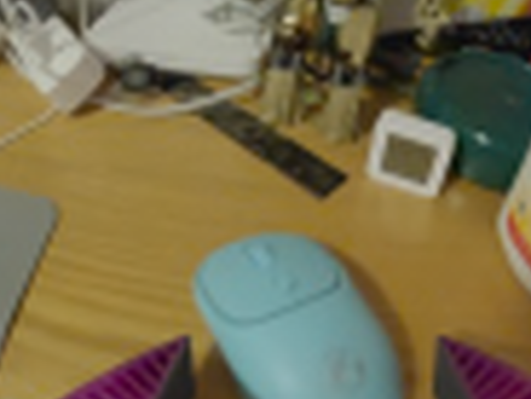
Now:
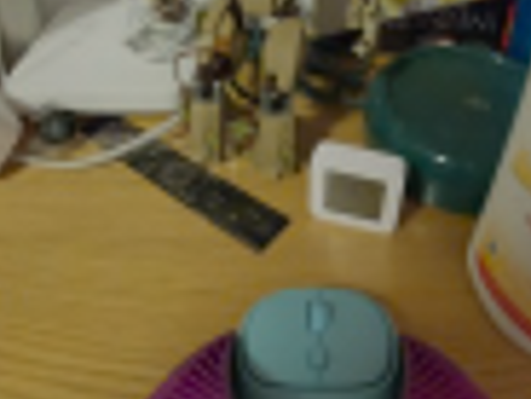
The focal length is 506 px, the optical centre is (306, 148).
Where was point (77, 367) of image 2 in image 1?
[149, 279]
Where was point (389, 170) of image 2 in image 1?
[441, 139]
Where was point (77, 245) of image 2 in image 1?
[154, 178]
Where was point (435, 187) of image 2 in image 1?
[473, 164]
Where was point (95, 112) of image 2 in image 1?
[173, 70]
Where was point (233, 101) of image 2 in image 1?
[302, 75]
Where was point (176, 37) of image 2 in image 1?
[254, 15]
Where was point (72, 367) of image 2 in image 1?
[144, 279]
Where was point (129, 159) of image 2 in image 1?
[204, 113]
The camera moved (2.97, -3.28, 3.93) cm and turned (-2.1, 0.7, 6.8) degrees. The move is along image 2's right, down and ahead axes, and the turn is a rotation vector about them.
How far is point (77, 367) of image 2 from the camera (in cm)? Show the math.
Same point in image 1: (149, 279)
Lens distortion: too large to triangulate
Estimated depth ≈ 18.9 cm
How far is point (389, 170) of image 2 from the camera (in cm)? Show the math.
Same point in image 1: (441, 139)
Lens distortion: small
Without the rotation = (441, 139) rotated by (2.1, -0.7, -6.8) degrees = (432, 105)
Shift in y = 105 - 170 = -65 px
Pixels from centre = 105 - 148 = -43 px
Depth = (focal length * move down - pixels from centre * move ahead) / shift = (506 * (-3.28) - (-43) * 3.93) / (-65) = (-1659.68 - (-168.99)) / (-65) = -1490.69 / (-65) = 22.9 cm
